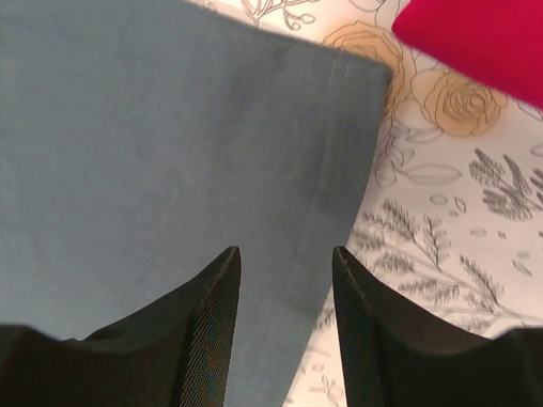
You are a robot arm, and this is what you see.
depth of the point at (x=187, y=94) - 18.7 cm
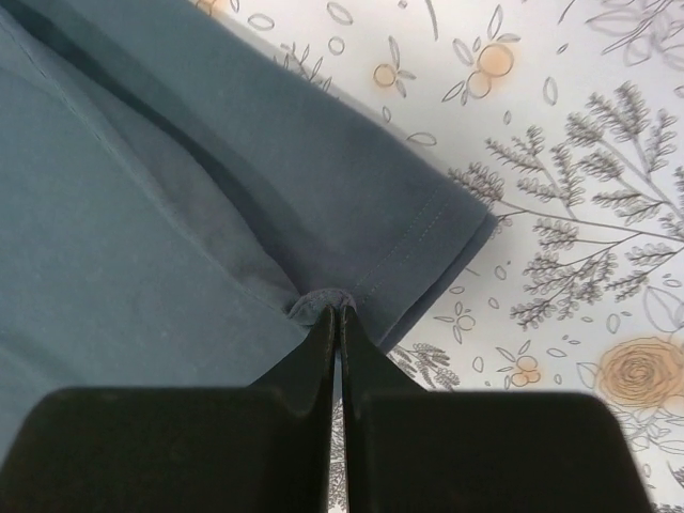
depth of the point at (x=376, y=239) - 18.5 cm
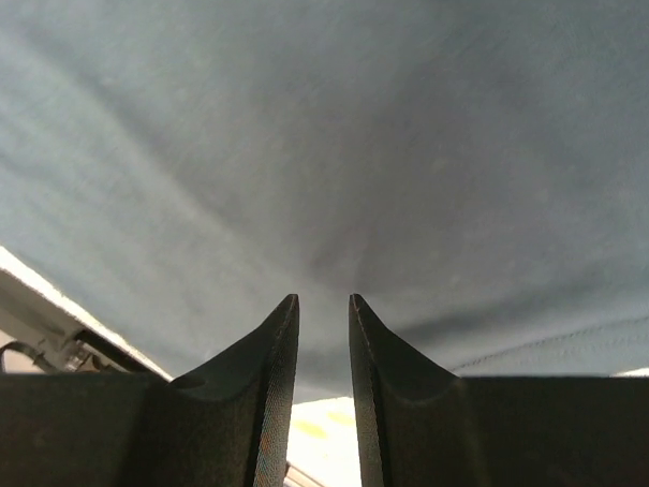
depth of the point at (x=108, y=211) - 17.9 cm
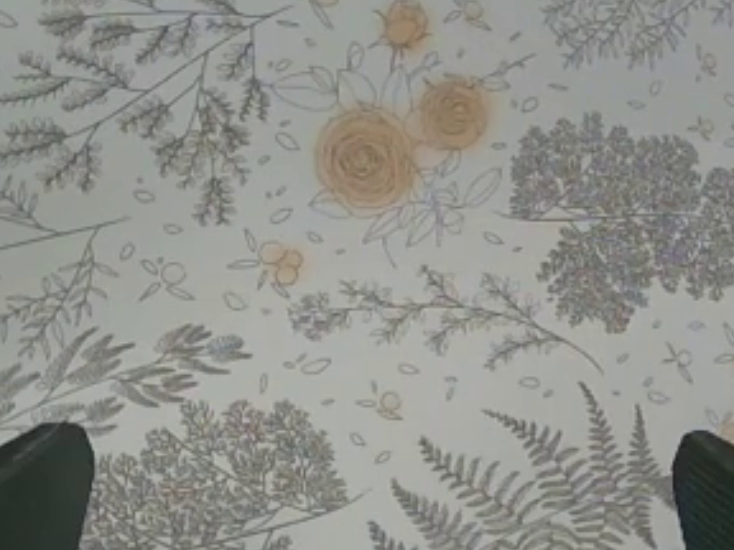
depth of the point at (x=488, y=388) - 39.2 cm
